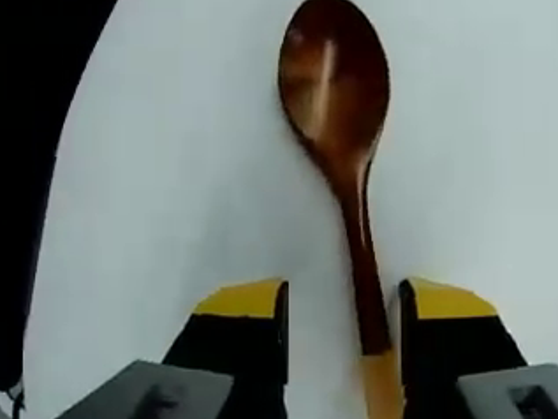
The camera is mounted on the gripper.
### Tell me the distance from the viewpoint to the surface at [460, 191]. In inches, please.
5.0 in or so.

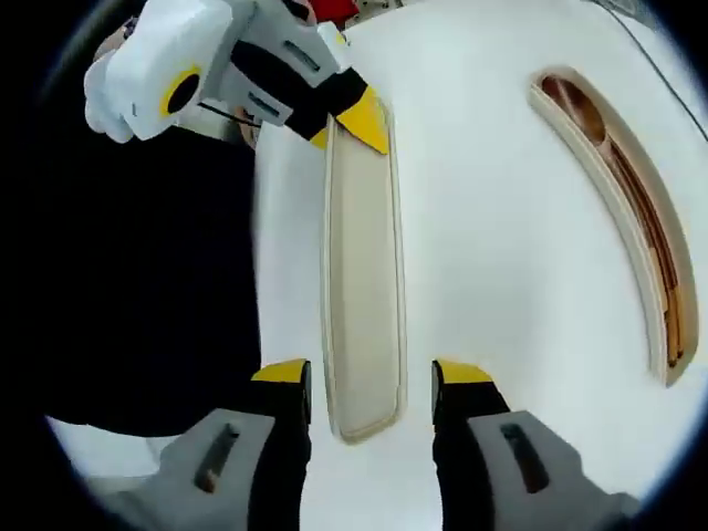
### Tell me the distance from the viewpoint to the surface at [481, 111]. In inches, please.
5.1 in or so.

